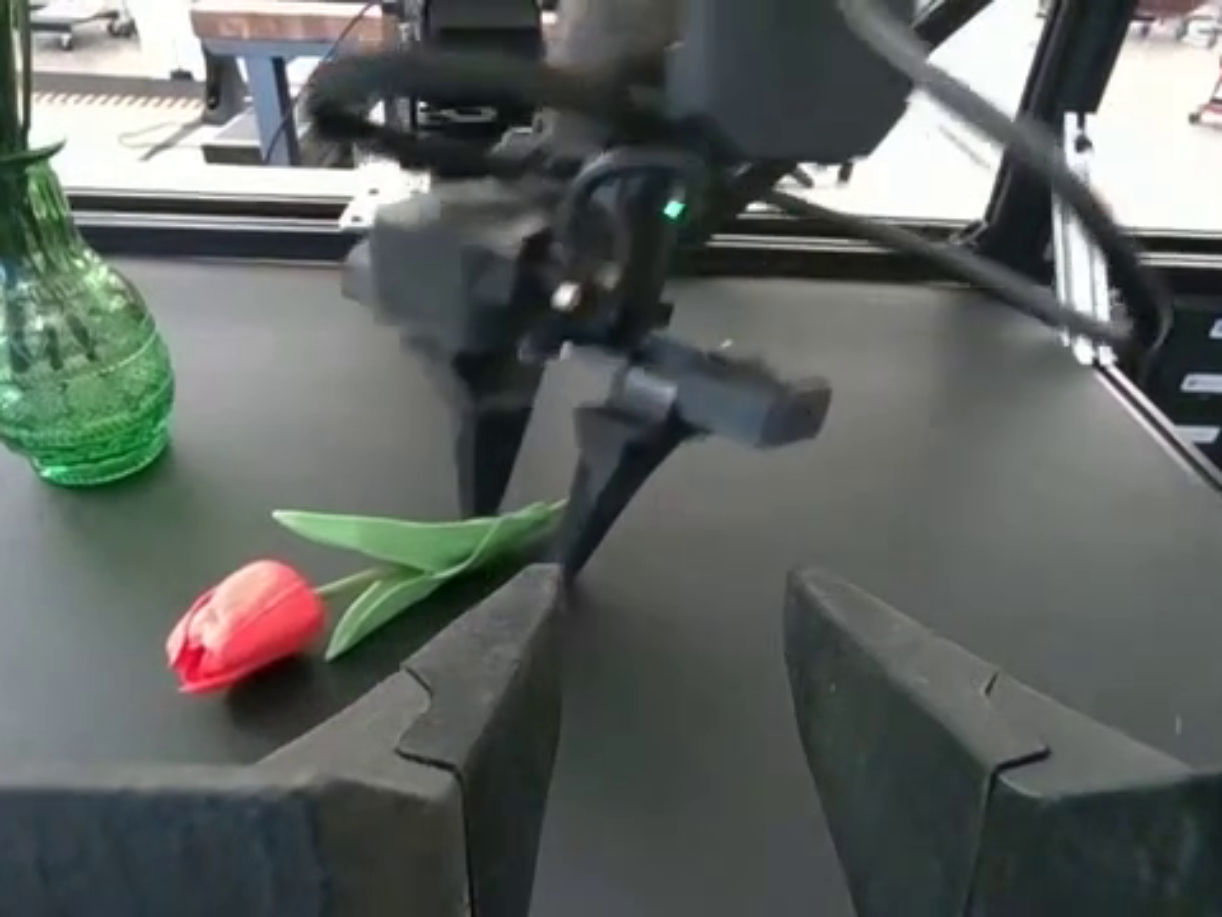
width (the red tulip): 28 millimeters
closest to lens, the vase or the red tulip: the red tulip
